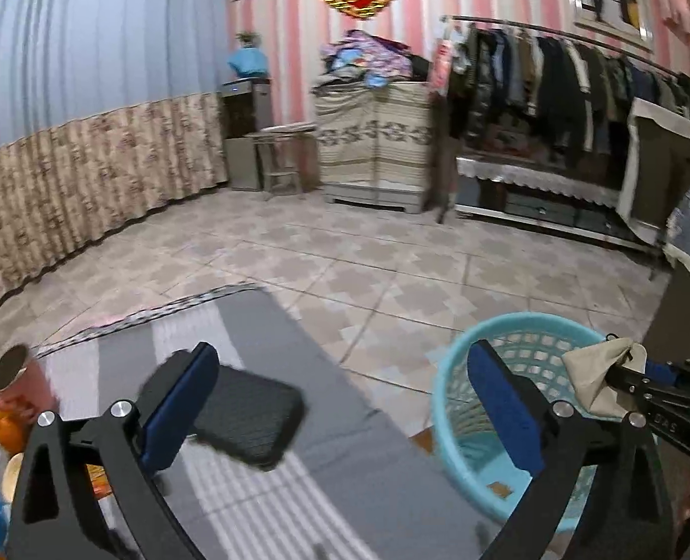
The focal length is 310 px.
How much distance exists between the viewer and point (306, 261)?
4.885 ft

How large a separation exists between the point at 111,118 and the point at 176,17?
107.9 cm

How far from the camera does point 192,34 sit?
6.002 feet

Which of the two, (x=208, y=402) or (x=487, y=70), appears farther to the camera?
(x=487, y=70)

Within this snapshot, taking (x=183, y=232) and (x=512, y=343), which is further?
(x=183, y=232)

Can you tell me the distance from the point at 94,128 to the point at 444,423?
2.572m

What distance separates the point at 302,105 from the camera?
2.360 metres

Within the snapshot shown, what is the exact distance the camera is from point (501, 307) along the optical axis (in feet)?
3.708

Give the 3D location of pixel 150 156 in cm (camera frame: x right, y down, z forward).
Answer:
(-159.9, -98.8, 201.9)

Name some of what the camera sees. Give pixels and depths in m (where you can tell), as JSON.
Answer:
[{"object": "black flat case", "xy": [252, 421], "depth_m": 0.227}, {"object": "grey striped cloth", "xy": [291, 490], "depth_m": 0.189}, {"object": "basket", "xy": [516, 324], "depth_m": 0.314}, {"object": "pink cup", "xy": [16, 382]}]

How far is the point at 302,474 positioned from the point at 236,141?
9.224ft

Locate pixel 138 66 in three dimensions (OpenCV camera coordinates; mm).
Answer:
(-1627, -1639, 1567)

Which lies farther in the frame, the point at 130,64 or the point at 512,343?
the point at 130,64

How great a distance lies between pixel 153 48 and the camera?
5.241 feet

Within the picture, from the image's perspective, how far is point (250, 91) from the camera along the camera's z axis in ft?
7.134

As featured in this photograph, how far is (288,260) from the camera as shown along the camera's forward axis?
1505mm

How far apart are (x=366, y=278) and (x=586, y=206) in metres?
1.541

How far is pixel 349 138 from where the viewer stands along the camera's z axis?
1885 millimetres
